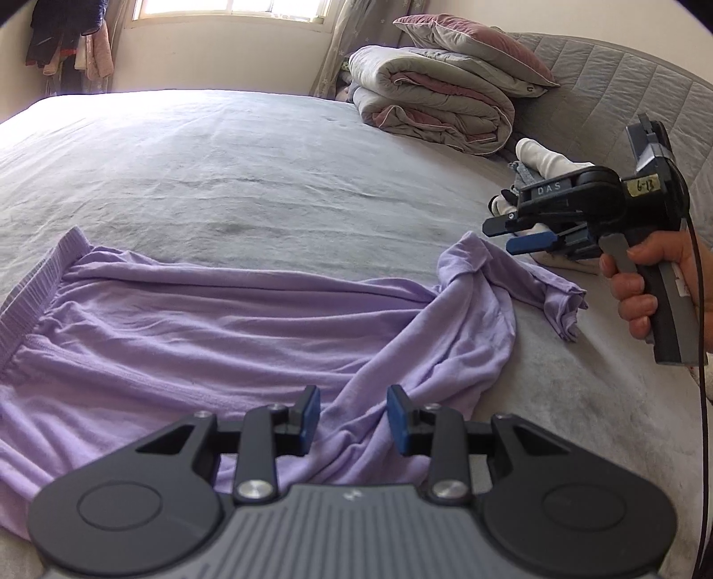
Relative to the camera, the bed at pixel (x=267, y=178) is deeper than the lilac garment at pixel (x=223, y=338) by 20.8cm.
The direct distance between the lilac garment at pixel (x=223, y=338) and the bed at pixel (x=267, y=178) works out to 28.5cm.
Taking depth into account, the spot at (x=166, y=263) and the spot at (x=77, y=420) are 14.7cm apart.
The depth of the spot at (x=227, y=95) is 95.8cm.
